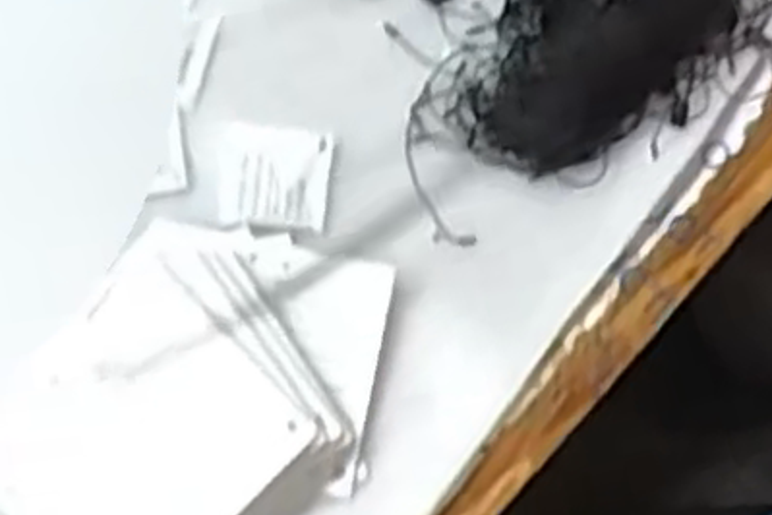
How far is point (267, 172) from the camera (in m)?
0.515
